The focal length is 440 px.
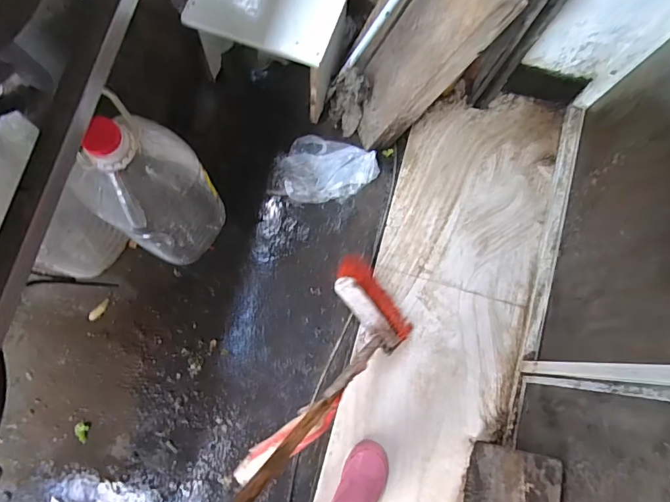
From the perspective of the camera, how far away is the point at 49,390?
1.031m

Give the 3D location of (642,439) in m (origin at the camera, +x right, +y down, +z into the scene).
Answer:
(0.473, 0.293, 0.696)

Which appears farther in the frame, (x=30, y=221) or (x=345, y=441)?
(x=345, y=441)

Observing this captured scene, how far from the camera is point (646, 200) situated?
0.915 meters

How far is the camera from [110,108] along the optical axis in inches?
29.72

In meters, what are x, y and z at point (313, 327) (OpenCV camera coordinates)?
(-0.057, 0.195, 1.098)

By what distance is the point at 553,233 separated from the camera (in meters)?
1.174

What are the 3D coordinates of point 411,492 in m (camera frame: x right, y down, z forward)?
(0.174, 0.563, 1.008)

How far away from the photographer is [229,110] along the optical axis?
4.016 ft

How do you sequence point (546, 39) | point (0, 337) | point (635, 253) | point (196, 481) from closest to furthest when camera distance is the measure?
point (0, 337) < point (635, 253) < point (196, 481) < point (546, 39)

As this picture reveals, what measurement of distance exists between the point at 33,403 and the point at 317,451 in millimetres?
702

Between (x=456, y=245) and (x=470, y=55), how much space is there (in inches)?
17.73

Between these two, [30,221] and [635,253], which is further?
[635,253]

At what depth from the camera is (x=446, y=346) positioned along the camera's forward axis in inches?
43.25

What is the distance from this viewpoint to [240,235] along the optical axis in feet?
3.811

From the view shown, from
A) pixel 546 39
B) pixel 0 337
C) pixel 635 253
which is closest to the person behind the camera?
pixel 0 337

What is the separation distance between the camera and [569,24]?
106.2 cm

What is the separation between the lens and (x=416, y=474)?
101.8 centimetres

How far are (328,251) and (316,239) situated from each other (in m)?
0.042

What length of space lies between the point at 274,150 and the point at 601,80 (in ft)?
2.750

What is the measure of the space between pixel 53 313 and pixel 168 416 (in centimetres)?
39.3

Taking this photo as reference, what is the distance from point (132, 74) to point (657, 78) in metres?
1.096

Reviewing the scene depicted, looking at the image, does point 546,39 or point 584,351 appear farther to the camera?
point 546,39
